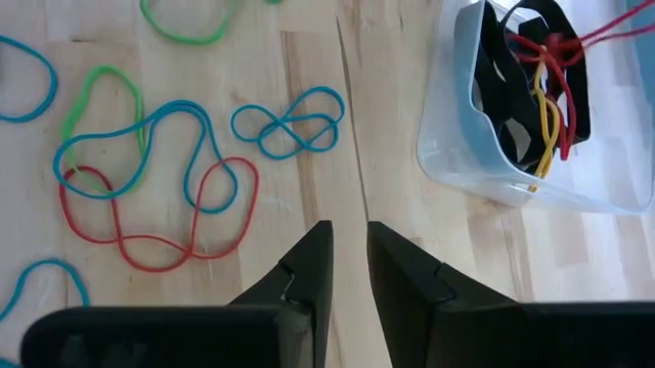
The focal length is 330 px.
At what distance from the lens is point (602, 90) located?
0.337 metres

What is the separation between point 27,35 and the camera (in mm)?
178

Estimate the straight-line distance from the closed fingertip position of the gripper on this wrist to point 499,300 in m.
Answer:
0.052

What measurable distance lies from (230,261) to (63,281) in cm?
8.4

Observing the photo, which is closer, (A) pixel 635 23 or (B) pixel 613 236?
(B) pixel 613 236

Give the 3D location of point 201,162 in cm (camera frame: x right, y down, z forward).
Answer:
(-7.5, -1.2, 20.0)

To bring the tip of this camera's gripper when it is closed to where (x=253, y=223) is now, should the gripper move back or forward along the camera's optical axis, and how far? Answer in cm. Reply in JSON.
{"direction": "forward", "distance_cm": 9.7}

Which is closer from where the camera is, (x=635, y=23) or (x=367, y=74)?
(x=367, y=74)

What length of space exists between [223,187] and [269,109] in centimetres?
5.9

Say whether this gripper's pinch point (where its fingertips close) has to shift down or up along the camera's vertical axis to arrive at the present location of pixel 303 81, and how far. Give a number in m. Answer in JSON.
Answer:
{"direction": "up", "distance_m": 0.088}

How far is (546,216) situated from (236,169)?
0.265 meters

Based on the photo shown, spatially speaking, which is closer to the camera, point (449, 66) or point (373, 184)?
point (373, 184)

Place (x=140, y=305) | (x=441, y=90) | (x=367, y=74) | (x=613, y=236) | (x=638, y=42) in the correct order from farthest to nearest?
(x=638, y=42) > (x=613, y=236) > (x=441, y=90) > (x=367, y=74) > (x=140, y=305)

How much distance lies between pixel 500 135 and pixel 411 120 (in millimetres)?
65

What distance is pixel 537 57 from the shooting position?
25.8 cm

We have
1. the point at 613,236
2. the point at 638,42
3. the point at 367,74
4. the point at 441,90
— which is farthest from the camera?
the point at 638,42

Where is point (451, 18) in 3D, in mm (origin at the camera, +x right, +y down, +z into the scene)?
(107, -139, 282)

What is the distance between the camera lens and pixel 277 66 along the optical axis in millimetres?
224

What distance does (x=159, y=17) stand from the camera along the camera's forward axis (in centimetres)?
20.1

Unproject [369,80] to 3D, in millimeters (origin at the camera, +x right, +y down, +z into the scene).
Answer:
(33, -76, 247)

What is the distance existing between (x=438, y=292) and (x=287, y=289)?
29 mm

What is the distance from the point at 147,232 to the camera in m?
0.186

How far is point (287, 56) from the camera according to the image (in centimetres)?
22.7

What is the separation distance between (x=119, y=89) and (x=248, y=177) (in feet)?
0.289

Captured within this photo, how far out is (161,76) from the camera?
0.650 ft

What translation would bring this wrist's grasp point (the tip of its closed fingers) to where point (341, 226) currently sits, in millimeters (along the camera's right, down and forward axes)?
(0, 11, 116)

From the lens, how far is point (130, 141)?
18.9 cm
